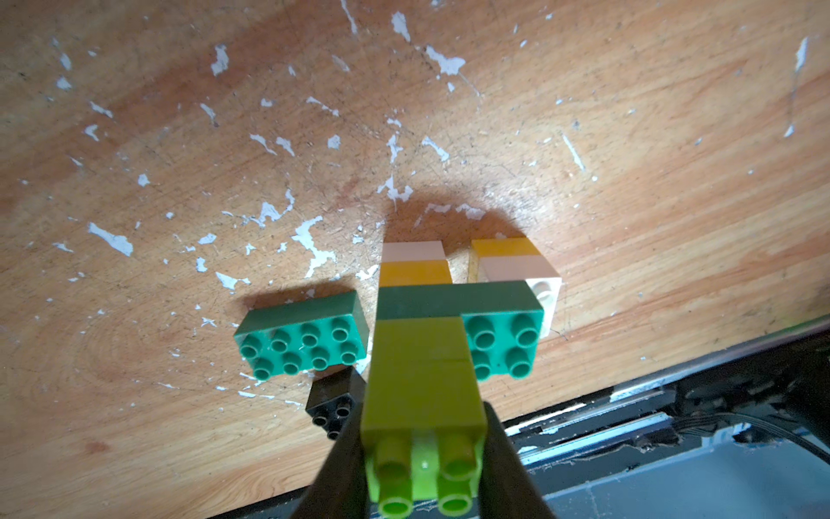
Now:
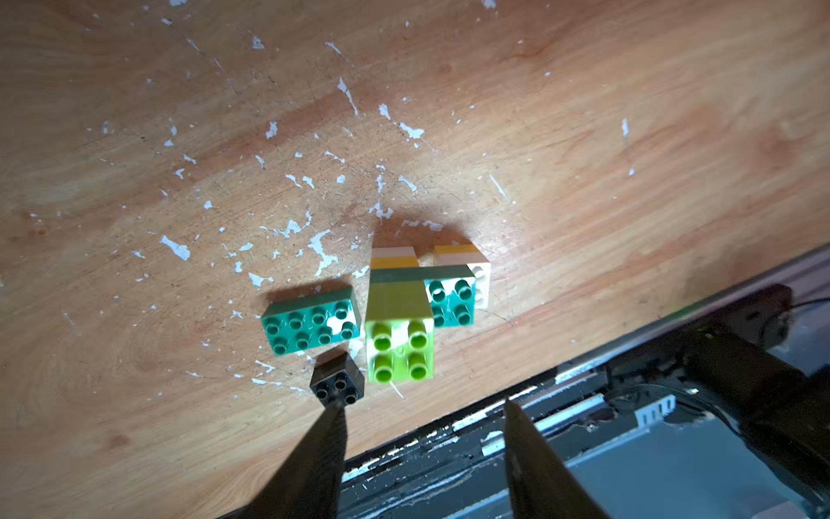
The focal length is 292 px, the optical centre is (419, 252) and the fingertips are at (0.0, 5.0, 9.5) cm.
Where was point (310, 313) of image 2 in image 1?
[298, 332]
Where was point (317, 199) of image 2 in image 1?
[301, 172]
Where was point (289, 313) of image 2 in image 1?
[271, 330]
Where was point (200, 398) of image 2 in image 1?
[181, 410]
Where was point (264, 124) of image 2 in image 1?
[207, 50]
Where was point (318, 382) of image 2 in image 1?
[316, 406]
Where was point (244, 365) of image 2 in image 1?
[226, 377]
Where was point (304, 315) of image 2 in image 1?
[291, 334]
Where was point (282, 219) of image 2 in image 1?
[252, 202]
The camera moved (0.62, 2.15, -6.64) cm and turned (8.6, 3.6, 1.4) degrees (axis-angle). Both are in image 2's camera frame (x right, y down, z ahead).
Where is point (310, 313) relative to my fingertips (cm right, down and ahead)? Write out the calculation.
Same point in image 1: (298, 332)
Lens distortion: small
With the camera's turn undone = (298, 332) rotated by (-8.6, -3.6, -1.4) degrees = (271, 388)
Parallax in y = 388 − 313 = 75 px
Pixels from centre = 388 − 252 = 136 px
Depth = (focal length × move down − pixels from centre × move ahead) / parallax = (292 × 2.15 − 136 × (-6.64)) / 75 = (627.8 − (-903.04)) / 75 = 1530.84 / 75 = 20.4 cm
Right of the camera ≈ -7.7 cm
Down from the camera ≈ 4.0 cm
From the fingertips = (right, down, depth) − fingertips = (-7.7, 4.0, 20.4) − (0.0, 5.0, 9.5) = (-7.7, -1.0, 10.9) cm
Would the fingertips close on that exact spot? no
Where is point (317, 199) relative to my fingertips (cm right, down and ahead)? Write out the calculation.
Same point in image 1: (301, 172)
Lens distortion: small
With the camera's turn undone = (301, 172) rotated by (-8.6, -3.6, -1.4) degrees = (281, 219)
Parallax in x = 281 − 317 = -36 px
Pixels from centre = 281 − 419 = -138 px
Depth = (focal length × move right − pixels from centre × move ahead) / parallax = (292 × 0.62 − (-138) × (-6.64)) / (-36) = (181.04 − 916.32) / (-36) = -735.28 / (-36) = 20.4 cm
Right of the camera ≈ -7.1 cm
Down from the camera ≈ -3.5 cm
From the fingertips = (right, down, depth) − fingertips = (-7.1, -3.5, 20.4) − (0.0, 5.0, 9.5) = (-7.1, -8.5, 10.9) cm
Would the fingertips close on that exact spot? no
